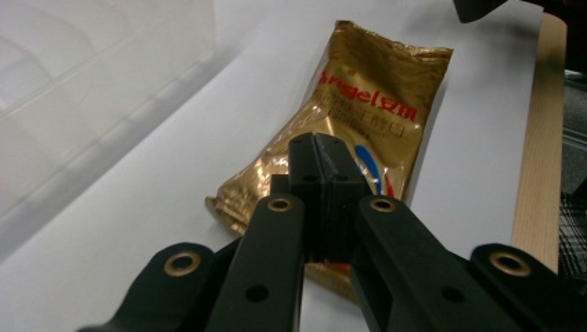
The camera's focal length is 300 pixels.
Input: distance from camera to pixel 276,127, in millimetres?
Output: Somewhere near 206 mm.
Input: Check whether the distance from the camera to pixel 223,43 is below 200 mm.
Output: no
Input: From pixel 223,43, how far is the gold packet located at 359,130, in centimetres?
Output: roughly 16.7 cm
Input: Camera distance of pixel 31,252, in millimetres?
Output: The depth is 149 mm.
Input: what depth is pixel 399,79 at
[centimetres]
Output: Depth: 18.6 cm.
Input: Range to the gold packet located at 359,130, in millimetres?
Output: I'd say 157 mm.
